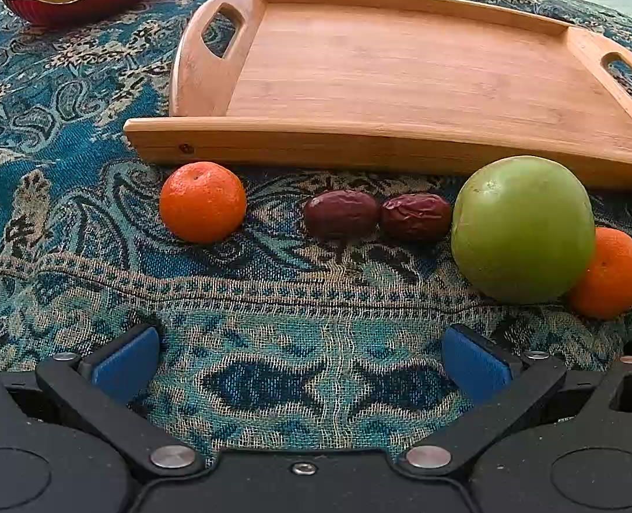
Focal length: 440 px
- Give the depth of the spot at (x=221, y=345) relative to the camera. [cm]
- 14.5 cm.
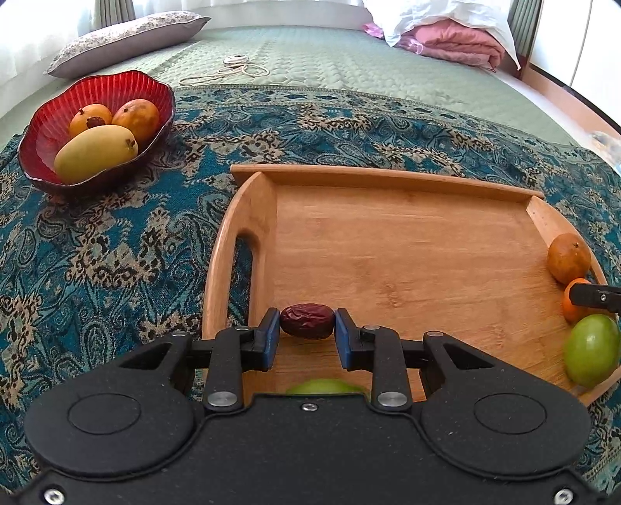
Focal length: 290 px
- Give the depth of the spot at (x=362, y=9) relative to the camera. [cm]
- 108.6 cm.
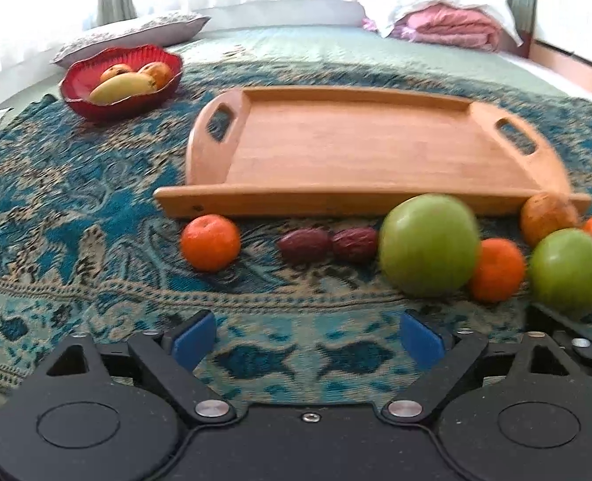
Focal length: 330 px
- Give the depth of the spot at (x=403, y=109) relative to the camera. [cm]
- 39.0 cm.
